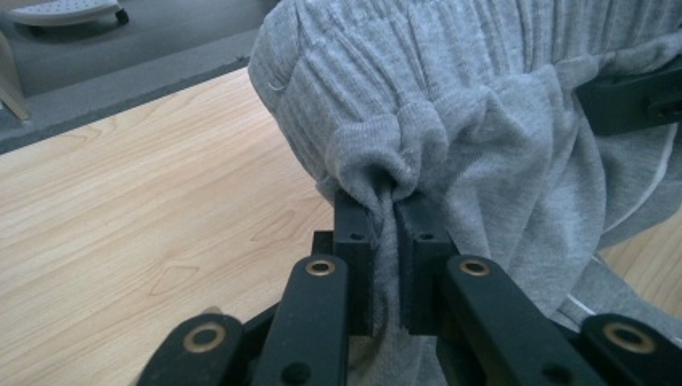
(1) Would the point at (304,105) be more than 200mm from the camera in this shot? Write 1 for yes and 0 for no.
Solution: 0
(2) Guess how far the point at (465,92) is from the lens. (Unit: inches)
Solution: 3.8in
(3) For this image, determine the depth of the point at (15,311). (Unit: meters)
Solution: 0.206m
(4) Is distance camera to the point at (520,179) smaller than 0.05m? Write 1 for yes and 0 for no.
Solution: 0
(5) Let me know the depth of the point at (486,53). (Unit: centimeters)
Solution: 9.9cm
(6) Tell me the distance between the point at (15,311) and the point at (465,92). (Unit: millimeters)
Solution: 271mm
